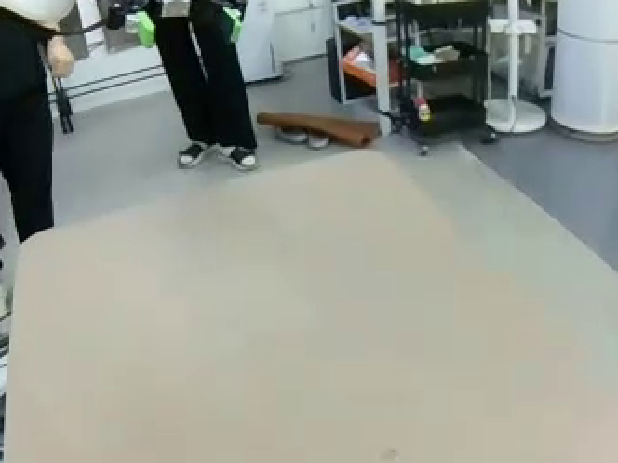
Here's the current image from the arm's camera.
Point (319, 378) vs point (617, 157): is the first one farther from the camera? no
Range to point (615, 289)? Round it. Don't use digits. eighty-two inches
Point (319, 378) from point (615, 289), distance? Round it. Don't use digits. sixty-nine inches
Depth estimate for point (235, 216), please. Round it. Don't use digits. thirty-eight inches
Check whether the distance from the camera to point (460, 21) exceeds 200 inches. no
how far away is point (334, 462) from the camera in this shot
Round it. Don't use digits. twenty-two inches
How far is point (617, 157) located from point (296, 404)? Round it. Don't use digits. one hundred eight inches
What distance is point (296, 404) from the camera at? Round it. Don't use digits. twenty-five inches
